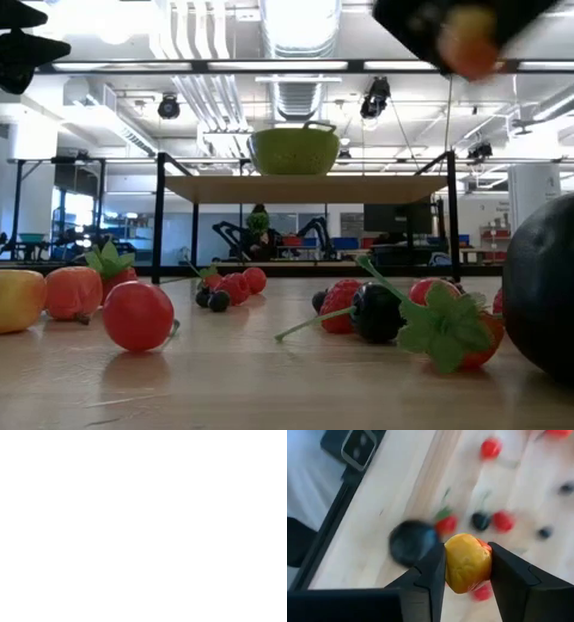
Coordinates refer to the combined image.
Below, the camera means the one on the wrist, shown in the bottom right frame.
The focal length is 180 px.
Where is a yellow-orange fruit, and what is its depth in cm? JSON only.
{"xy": [466, 563], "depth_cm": 9.2}
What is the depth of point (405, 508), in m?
0.23
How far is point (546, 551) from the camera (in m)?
0.22
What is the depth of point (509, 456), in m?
0.24
